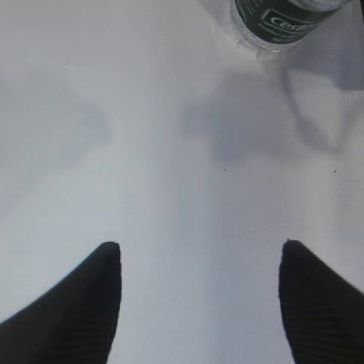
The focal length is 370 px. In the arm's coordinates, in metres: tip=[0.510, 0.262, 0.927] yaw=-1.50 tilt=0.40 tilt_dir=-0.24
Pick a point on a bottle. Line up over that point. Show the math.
Bottle: pixel (285, 18)
Where the gripper would land: (171, 215)
Error right in the picture ≈ 0.056 m
Error up in the picture ≈ 0.115 m
Picture right, in the arm's axes = (cos(yaw), sin(yaw)) = (cos(-1.50), sin(-1.50)) = (0.071, -0.997)
Picture up, in the arm's axes = (-sin(yaw), cos(yaw)) = (0.997, 0.071)
Move = error right · picture right + error up · picture up = 0.056 · (0.071, -0.997) + 0.115 · (0.997, 0.071) = (0.119, -0.048) m
Target = tip + move = (0.510, 0.262) + (0.119, -0.048) = (0.629, 0.214) m
Distance to move = √(0.119² + (-0.048)²) = 0.128 m
Already lined up (within 0.02 m)? 0.128 ≥ 0.02, so no
